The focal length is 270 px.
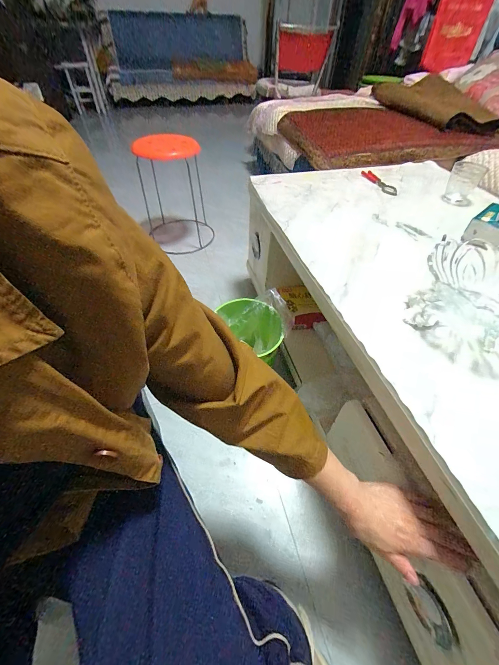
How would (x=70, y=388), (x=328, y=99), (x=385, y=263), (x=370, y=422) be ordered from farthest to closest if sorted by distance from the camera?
1. (x=328, y=99)
2. (x=385, y=263)
3. (x=370, y=422)
4. (x=70, y=388)

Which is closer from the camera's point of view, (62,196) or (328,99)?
(62,196)

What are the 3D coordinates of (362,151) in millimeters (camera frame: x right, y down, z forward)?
(488, -779, 1168)

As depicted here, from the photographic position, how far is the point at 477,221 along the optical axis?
0.644 m

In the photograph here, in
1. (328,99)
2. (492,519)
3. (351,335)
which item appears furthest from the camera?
(328,99)

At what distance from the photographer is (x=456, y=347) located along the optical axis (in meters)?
0.456

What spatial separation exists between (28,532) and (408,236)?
0.864 metres

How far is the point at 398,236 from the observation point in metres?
0.694

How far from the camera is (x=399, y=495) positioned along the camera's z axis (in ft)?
1.322

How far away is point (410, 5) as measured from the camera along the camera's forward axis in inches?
64.76

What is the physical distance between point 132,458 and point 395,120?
1.811m

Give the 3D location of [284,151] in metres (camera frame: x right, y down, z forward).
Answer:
(0.176, -0.908, 1.362)

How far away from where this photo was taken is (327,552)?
2.000ft

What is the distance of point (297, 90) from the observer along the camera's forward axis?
5.724 feet

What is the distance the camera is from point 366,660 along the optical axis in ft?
1.687

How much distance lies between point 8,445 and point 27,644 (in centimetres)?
30.2

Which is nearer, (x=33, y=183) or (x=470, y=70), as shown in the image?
(x=33, y=183)

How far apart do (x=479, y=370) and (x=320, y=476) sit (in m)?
0.306

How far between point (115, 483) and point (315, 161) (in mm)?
1395

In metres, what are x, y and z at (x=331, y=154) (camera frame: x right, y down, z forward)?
(0.359, -0.781, 1.190)

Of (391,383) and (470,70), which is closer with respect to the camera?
(391,383)

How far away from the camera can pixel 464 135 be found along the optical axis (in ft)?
4.139

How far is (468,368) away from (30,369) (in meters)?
0.548
